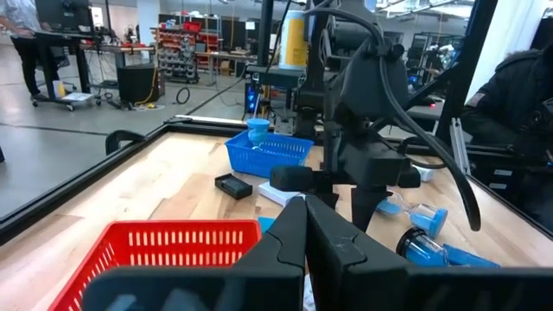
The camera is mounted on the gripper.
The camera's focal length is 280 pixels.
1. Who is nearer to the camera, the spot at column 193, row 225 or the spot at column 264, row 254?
the spot at column 264, row 254
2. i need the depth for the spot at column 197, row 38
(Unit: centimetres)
around 486.9 cm
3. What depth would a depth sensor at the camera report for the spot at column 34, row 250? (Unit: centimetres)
around 31.2 cm
